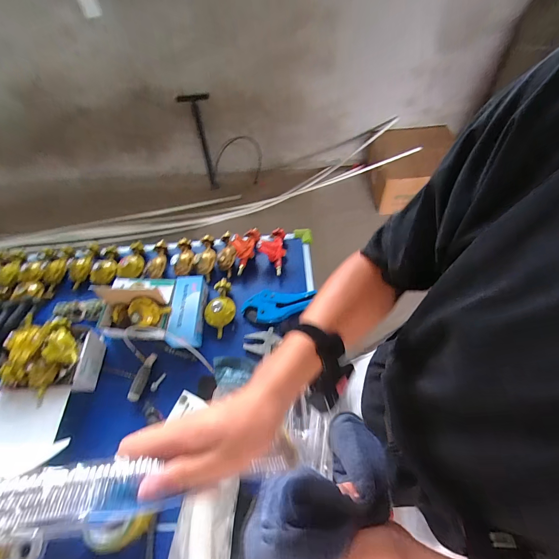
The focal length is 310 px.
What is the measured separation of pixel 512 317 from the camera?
0.691 ft

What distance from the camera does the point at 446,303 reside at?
279mm

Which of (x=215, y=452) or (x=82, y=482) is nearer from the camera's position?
(x=82, y=482)

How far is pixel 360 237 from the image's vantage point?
224.9cm

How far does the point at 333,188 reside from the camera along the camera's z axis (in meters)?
1.91

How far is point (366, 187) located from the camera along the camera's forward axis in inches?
77.58

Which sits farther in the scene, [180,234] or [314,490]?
[180,234]

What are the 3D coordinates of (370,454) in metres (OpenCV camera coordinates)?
(0.120, 0.231, 0.402)

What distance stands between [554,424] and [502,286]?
9.1 centimetres

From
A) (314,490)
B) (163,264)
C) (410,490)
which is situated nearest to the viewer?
(314,490)

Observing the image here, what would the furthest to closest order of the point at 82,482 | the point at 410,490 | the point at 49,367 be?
1. the point at 49,367
2. the point at 410,490
3. the point at 82,482

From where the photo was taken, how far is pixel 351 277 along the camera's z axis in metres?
0.38

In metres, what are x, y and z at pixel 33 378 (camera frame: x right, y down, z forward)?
(-0.555, 0.224, 0.689)

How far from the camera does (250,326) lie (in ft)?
2.66

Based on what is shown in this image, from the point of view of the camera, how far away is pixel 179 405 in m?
0.69

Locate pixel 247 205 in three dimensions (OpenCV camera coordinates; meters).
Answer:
(-0.198, -0.461, 1.908)

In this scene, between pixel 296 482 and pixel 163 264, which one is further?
pixel 163 264

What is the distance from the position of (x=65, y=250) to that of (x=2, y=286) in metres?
0.19

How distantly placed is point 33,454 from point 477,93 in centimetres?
245.3

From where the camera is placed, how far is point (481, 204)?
9.54 inches

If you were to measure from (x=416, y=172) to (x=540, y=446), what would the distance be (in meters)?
2.16

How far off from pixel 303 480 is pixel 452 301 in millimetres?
254

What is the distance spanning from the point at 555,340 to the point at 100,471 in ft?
1.03
